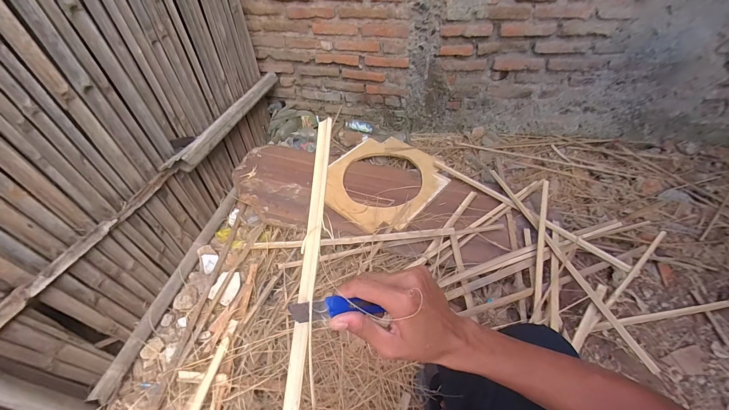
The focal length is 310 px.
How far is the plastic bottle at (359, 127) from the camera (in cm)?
165.9
